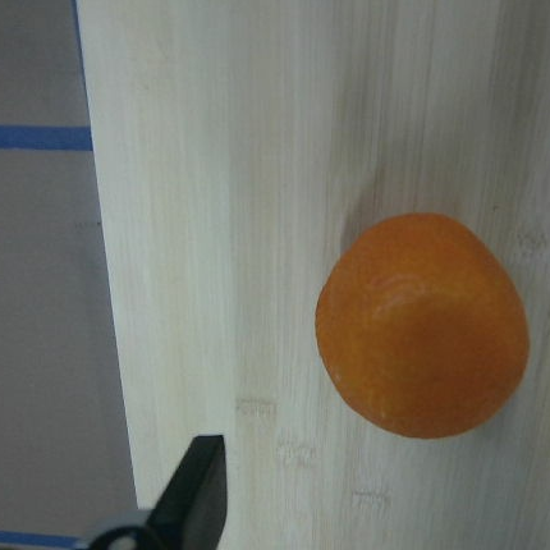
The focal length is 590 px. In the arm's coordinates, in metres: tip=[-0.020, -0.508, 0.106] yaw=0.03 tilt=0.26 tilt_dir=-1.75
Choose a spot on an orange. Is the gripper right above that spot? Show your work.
Orange: at (421, 329)
Spot straight below the gripper: (399, 393)
Offset right in the picture ≈ 0.007 m
Offset up in the picture ≈ 0.020 m
Picture right, in the arm's axes = (cos(yaw), sin(yaw)) = (cos(0.03), sin(0.03)) = (1.000, 0.030)
Picture up, in the arm's axes = (-sin(yaw), cos(yaw)) = (-0.030, 1.000)
Move = offset right × picture right + offset up × picture up = 0.007 × (1.000, 0.030) + 0.020 × (-0.030, 1.000) = (0.006, 0.020) m
New position = tip + move = (-0.020, -0.508) + (0.006, 0.020) = (-0.014, -0.488) m
Length of the move = √(0.006² + 0.020²) = 0.021 m
Lined up (within 0.02 m)? 0.021 ≥ 0.02, so no
